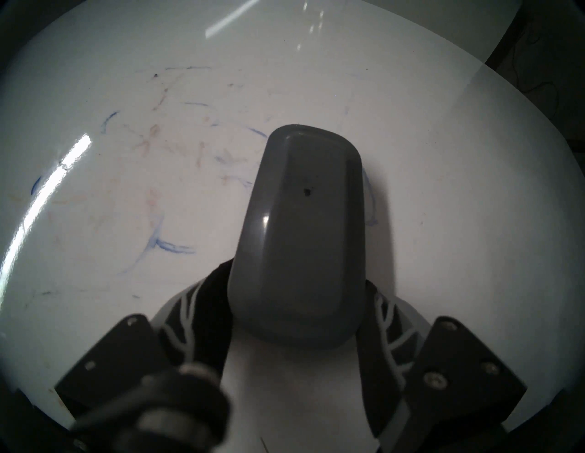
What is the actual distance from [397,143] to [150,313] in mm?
217

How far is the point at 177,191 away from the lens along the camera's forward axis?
0.415 feet

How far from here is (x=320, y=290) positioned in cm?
8.8

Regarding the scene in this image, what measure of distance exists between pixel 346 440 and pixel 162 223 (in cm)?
14.2

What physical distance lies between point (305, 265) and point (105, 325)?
98 millimetres

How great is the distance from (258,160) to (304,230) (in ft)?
0.24

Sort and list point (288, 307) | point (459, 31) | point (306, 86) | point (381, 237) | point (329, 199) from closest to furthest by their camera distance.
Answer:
point (288, 307), point (329, 199), point (381, 237), point (306, 86), point (459, 31)

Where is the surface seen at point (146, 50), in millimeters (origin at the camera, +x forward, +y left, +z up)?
(190, 151, 183)

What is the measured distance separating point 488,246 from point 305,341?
17.2 cm

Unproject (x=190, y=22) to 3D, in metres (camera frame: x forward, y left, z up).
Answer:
(0.234, 0.130, 0.262)

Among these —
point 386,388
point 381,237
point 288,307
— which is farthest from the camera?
point 381,237

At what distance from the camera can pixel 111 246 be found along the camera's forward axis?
0.343 feet

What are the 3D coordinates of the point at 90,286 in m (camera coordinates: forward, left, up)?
(0.094, 0.099, -0.030)

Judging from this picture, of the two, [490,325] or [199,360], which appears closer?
[199,360]

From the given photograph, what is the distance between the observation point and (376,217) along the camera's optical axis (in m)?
0.15

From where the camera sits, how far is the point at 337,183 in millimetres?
116

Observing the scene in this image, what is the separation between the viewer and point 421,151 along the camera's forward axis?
191 mm

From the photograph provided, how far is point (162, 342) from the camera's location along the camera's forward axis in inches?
2.50

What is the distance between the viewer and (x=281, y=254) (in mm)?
92

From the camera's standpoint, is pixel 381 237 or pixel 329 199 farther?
pixel 381 237

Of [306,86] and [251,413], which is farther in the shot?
[306,86]

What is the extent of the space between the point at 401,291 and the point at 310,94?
18.0 cm

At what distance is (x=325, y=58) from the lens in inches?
9.34
